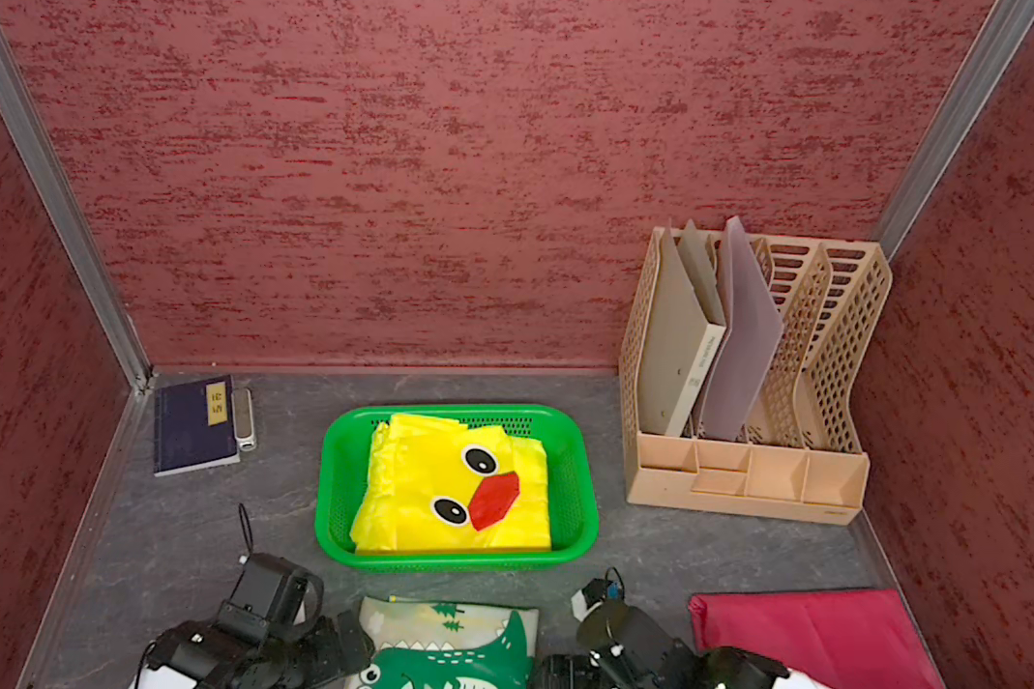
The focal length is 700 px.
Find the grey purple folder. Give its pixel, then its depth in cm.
(753, 328), 95.2 cm
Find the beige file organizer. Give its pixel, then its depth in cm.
(743, 369), 102.0 cm
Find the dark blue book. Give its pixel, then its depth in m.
(194, 424), 1.143 m
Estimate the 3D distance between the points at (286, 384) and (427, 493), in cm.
36.0
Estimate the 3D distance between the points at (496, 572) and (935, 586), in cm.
59.9
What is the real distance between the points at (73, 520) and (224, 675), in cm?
65.1
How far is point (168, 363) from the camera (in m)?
1.261
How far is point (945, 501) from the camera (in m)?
0.938
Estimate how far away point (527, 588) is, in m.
0.973
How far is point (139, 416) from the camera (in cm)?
119.9
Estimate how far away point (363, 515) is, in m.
1.004
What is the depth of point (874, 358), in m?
1.062
